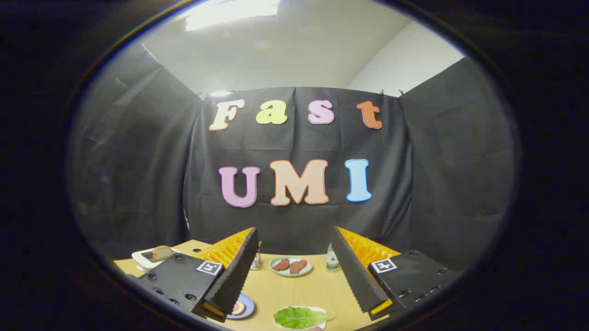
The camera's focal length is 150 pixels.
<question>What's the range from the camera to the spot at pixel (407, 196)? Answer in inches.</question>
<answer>35.2 in</answer>
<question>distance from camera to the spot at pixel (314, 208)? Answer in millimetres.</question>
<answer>920 mm</answer>
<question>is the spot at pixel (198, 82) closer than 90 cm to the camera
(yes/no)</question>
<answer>No</answer>
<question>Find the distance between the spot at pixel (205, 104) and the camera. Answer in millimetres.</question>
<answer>1130 mm</answer>
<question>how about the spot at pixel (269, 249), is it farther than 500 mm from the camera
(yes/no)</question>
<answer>Yes</answer>
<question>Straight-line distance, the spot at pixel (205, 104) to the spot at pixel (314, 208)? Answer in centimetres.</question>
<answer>145.4 cm</answer>
